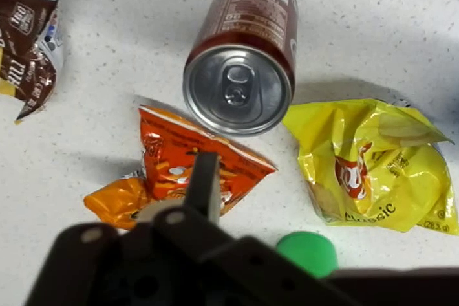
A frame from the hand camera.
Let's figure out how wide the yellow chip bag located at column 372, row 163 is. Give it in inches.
That'd be about 4.3 in.

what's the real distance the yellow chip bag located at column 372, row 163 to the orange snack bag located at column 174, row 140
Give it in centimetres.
Straight line: 14.8 cm.

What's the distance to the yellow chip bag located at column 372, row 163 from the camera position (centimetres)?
Somewhere near 35.0 cm.

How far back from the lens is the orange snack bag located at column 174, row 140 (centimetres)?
Somewhere near 35.1 cm.

